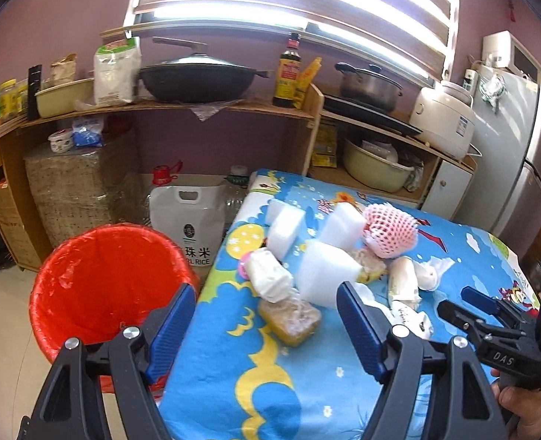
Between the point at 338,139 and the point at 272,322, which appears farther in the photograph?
the point at 338,139

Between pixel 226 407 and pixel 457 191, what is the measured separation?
1045mm

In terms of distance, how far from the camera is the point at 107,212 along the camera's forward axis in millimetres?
598

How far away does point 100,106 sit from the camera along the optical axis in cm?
44.7

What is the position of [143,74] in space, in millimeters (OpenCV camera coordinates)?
(-322, -378, 434)

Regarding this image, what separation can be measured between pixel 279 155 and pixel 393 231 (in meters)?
0.675

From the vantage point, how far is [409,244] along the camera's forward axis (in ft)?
1.056

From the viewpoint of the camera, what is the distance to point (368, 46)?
0.708 metres

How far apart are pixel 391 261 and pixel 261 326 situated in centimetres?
24.0

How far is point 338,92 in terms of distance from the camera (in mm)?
759

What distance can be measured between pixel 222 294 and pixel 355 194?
0.465 meters

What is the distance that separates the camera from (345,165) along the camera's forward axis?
0.776m

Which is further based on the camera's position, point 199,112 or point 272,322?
point 199,112

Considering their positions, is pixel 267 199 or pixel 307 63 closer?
pixel 267 199

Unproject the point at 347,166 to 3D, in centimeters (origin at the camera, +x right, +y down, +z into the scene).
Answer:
(27.1, -18.9, 75.5)

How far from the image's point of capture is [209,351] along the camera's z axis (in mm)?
202

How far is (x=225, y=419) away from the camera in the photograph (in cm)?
14.4

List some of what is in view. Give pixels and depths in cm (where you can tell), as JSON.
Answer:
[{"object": "red-lined trash bin", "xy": [108, 277], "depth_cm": 34.7}, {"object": "pink foam fruit net", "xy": [391, 231]}, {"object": "yellow sponge", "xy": [290, 321], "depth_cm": 22.1}]
